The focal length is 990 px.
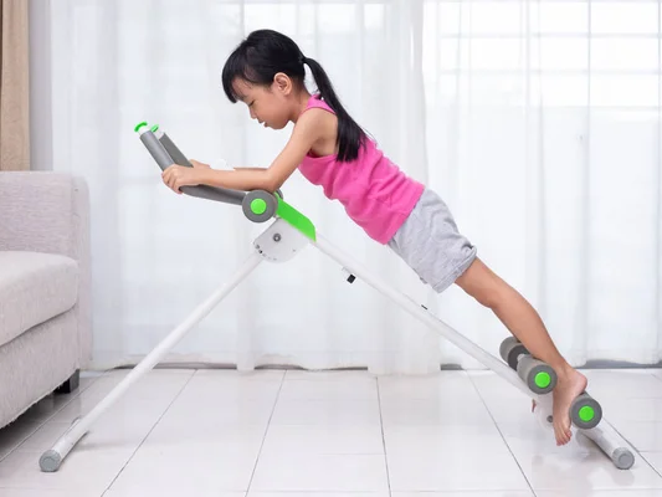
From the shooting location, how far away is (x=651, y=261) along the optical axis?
3.07 m

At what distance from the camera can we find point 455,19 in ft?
9.86

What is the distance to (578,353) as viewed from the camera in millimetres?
3057

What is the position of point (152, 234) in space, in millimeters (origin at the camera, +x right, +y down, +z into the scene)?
(-558, -45, 3065)

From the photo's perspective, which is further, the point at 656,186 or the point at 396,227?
the point at 656,186

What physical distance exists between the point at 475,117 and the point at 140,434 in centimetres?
142

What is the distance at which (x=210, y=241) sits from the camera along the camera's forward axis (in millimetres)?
3073

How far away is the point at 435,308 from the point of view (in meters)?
3.05

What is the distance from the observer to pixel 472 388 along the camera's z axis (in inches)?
110

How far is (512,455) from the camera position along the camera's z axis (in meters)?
2.13

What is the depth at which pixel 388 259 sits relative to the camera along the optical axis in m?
3.00

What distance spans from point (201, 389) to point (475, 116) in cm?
117

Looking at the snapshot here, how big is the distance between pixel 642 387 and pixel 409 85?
1113 millimetres

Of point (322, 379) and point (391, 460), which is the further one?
point (322, 379)

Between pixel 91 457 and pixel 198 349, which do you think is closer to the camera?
pixel 91 457

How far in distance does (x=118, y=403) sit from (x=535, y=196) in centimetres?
138

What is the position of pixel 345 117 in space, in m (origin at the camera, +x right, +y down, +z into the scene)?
(0.03, -0.29, 2.15)

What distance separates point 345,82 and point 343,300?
669 millimetres

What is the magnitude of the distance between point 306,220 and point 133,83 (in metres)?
1.18

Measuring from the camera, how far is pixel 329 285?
3.03m

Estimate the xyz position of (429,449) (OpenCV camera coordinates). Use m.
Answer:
(0.22, 0.44, 2.18)
